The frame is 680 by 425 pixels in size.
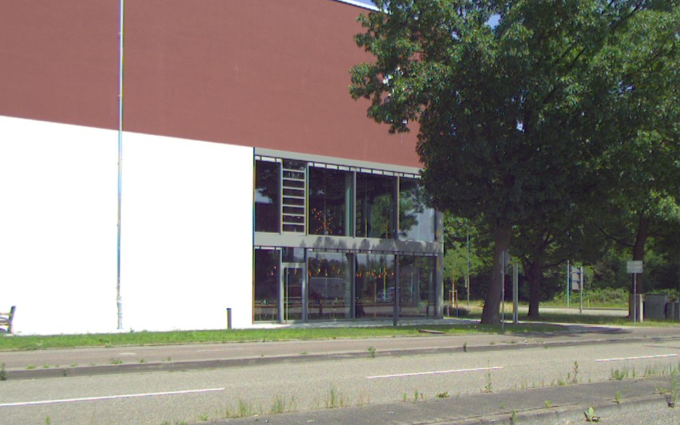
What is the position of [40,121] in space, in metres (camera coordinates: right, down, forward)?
(-10.64, -3.07, 22.81)

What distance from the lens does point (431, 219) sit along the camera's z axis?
103 feet

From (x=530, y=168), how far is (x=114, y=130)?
15.4 metres

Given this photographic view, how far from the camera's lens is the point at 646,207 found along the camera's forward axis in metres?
33.7

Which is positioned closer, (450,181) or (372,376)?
(372,376)

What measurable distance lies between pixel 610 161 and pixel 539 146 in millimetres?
2540

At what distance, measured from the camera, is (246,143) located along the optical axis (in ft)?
87.2

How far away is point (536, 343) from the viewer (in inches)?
686

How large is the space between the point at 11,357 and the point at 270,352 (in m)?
5.26

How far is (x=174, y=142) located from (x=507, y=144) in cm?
1280

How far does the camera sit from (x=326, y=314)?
28.0 metres

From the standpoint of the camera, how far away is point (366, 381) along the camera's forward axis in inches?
378

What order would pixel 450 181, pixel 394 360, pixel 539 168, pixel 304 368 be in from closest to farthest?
pixel 304 368, pixel 394 360, pixel 539 168, pixel 450 181

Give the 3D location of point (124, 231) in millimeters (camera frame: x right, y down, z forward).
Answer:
(-8145, 696, 23810)

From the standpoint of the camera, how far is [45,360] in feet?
39.7

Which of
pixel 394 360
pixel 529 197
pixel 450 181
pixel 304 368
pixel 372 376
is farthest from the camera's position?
pixel 450 181

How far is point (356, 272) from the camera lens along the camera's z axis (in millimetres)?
35174

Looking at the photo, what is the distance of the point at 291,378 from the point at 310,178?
81.3ft

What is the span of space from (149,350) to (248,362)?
2.30m

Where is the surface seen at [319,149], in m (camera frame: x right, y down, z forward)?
(-0.90, -2.66, 28.30)

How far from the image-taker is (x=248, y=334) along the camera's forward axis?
17040 mm

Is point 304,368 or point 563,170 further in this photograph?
point 563,170

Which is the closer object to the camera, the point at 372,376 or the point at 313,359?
the point at 372,376
